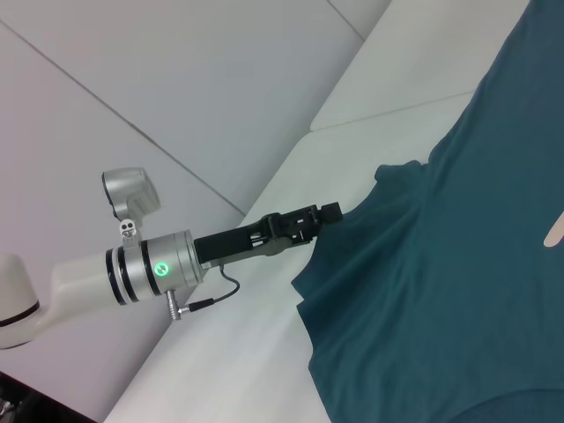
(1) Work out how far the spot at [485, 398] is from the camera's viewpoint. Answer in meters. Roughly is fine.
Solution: The depth is 0.33m.
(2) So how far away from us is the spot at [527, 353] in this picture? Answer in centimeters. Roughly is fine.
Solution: Estimated at 33cm.
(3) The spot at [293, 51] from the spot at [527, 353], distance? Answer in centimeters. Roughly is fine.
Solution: That's roughly 74cm.
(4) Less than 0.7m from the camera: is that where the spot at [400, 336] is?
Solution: Yep
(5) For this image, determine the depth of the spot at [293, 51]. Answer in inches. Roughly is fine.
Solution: Depth: 38in.
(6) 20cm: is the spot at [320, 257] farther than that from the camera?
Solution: Yep
